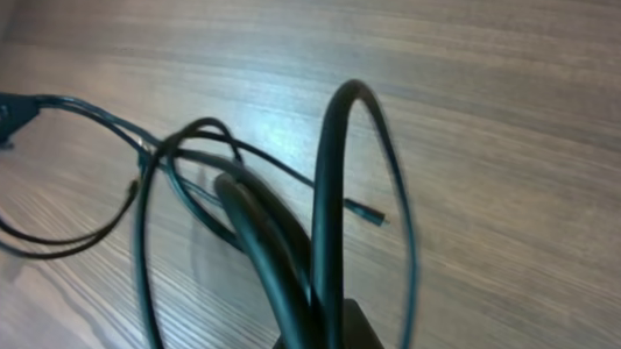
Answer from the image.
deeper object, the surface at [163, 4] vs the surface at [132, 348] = surface at [163, 4]
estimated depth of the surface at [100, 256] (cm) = 54
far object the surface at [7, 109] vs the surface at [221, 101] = surface at [221, 101]
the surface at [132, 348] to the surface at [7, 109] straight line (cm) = 32
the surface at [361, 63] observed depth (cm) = 43
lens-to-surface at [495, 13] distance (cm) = 37
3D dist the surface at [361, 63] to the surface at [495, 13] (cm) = 14
